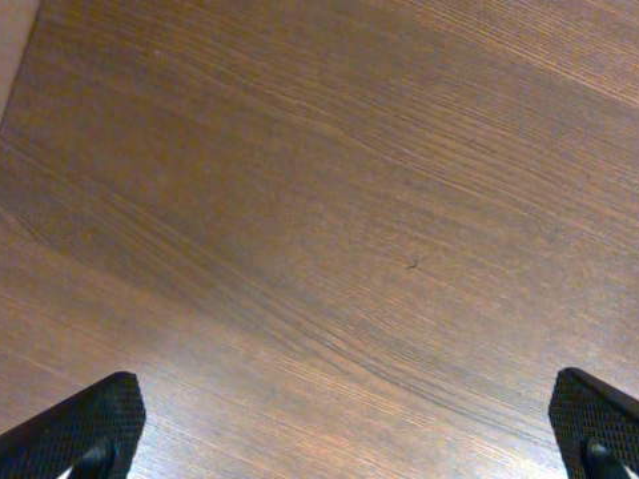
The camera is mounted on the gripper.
Operator: What distance separates the point at <297, 248> from the camera?
Robot: 13.6 inches
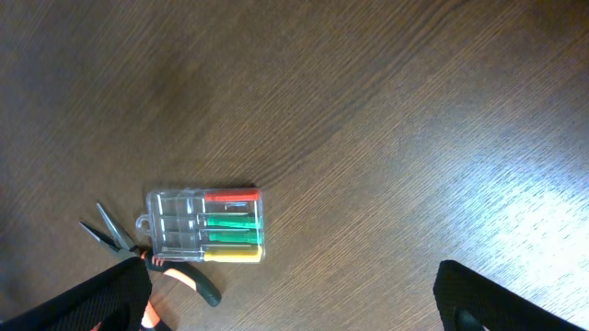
Operator: What distance separates the point at <207, 212> from the camera?
Robot: 11.7 inches
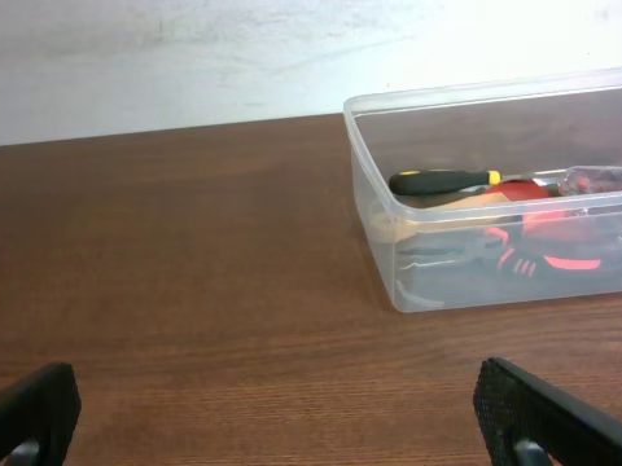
Operator: What distance separates the point at <298, 364> from the camera?
Robot: 11.1 inches
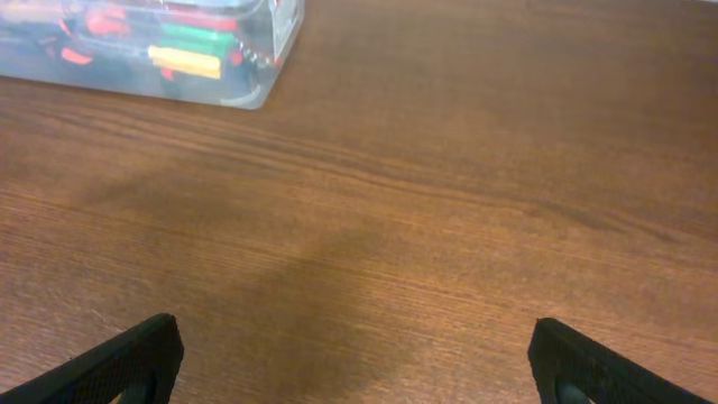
Operator: What distance separates the point at <38, 287> from the camera?
Robot: 8.3 inches
